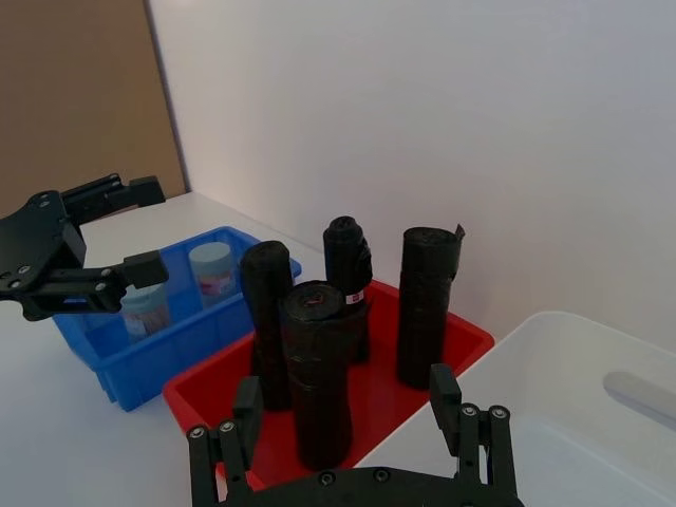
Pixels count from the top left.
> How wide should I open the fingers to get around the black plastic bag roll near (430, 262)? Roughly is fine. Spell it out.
Four centimetres
